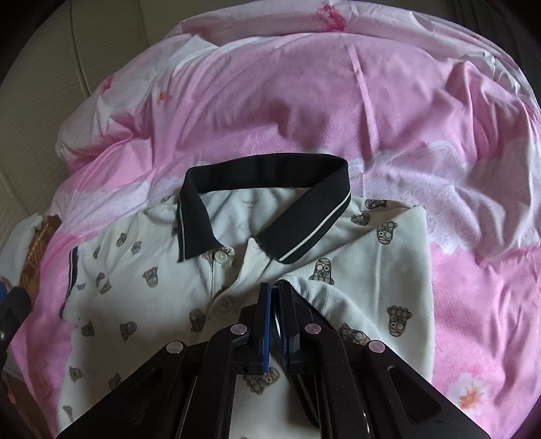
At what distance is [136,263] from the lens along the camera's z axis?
184 mm

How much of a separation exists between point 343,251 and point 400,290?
0.166 ft

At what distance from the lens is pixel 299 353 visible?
6.6 cm

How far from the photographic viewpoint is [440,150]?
15.0 centimetres

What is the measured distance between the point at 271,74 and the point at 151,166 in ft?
0.946

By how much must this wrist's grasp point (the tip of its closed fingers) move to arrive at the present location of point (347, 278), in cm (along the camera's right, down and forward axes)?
(4.9, -0.5, 0.5)

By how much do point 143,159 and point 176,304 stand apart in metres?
0.347

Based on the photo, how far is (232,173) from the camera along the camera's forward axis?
20.1cm

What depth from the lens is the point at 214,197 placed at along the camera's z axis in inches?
8.17

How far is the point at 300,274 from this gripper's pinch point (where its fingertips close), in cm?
2.4

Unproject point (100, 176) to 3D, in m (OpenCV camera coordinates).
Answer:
(-0.379, -0.122, 0.330)

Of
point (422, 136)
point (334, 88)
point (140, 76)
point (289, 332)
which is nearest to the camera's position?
point (289, 332)

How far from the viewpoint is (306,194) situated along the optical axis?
0.162 m

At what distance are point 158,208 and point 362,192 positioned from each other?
0.229 metres

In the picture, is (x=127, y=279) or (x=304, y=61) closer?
(x=127, y=279)

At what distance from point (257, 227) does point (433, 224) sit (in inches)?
6.58

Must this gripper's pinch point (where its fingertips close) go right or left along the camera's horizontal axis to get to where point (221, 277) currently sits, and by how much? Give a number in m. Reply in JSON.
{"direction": "left", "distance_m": 0.043}

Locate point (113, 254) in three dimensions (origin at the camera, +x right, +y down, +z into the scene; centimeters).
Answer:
(-19.9, 2.7, 20.4)

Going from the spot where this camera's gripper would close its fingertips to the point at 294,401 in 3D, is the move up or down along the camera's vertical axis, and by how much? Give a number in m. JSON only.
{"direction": "down", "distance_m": 0.066}

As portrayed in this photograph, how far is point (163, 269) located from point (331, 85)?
0.906 feet

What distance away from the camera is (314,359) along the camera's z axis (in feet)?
0.204

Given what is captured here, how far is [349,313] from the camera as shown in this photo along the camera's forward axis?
0.384ft

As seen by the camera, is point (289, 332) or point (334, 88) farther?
point (334, 88)

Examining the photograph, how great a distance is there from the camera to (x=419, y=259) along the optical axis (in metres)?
0.118

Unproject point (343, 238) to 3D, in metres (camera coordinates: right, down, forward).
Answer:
(0.057, 0.005, 0.165)

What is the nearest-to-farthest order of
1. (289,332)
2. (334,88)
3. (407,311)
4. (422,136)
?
(289,332), (407,311), (422,136), (334,88)
